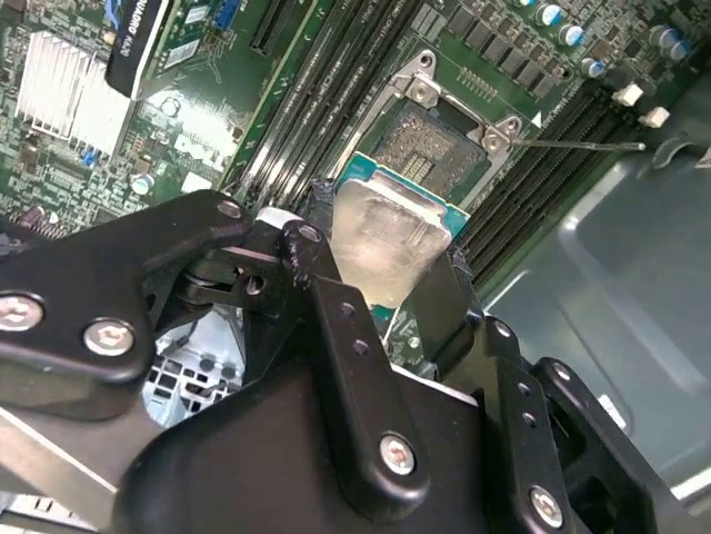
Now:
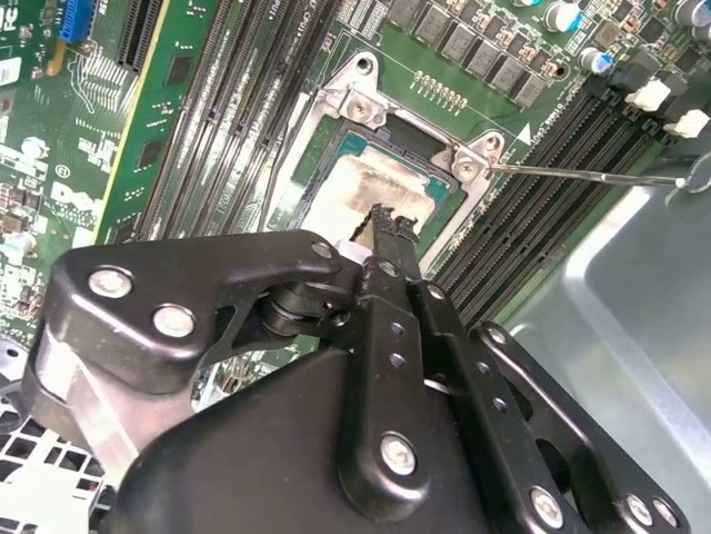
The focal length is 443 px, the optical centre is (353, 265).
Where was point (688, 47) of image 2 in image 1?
[657, 62]
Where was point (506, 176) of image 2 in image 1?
[521, 150]
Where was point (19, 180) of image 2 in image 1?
[152, 132]
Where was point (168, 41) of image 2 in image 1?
[302, 35]
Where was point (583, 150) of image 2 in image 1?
[579, 134]
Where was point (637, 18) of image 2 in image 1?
[622, 39]
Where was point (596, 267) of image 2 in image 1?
[585, 227]
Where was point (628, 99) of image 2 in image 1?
[613, 97]
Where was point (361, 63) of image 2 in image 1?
[423, 59]
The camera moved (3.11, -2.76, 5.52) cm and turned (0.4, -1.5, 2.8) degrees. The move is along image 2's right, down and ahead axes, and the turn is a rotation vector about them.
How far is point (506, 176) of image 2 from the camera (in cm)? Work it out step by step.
In image 1: (521, 150)
Lens distortion: small
With the camera's turn undone = (521, 150) rotated by (-0.4, 1.5, -2.8) degrees = (528, 144)
Shift in y = 144 − 176 = -32 px
Pixels from centre = 144 − 265 = -121 px
Depth = (focal length × move down − pixels from centre × move ahead) ÷ shift = (443 × (-2.76) − (-121) × 5.52) ÷ (-32) = (-1222.68 − (-667.92)) ÷ (-32) = -554.76 ÷ (-32) = 17.3 cm
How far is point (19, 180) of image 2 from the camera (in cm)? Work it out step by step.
In image 1: (152, 132)
Lens distortion: small
With the camera's turn undone = (152, 132) rotated by (-0.4, 1.5, -2.8) degrees = (160, 146)
Shift in x = 160 − 19 = 141 px
Pixels from centre = 160 − 353 = -193 px
Depth = (focal length × move right − pixels from centre × move ahead) ÷ shift = (443 × 3.11 − (-193) × 5.52) ÷ 141 = (1377.73 − (-1065.36)) ÷ 141 = 2443.09 ÷ 141 = 17.3 cm
